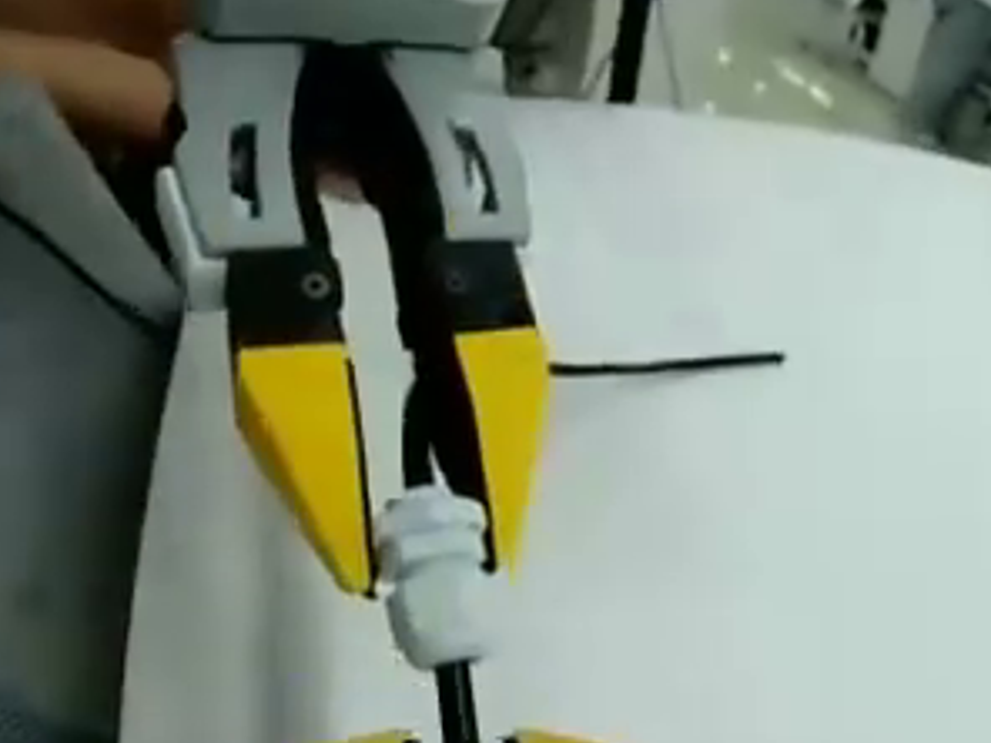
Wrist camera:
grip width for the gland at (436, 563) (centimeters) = 1.9
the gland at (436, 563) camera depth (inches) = 4.9
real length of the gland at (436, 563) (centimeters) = 3.2
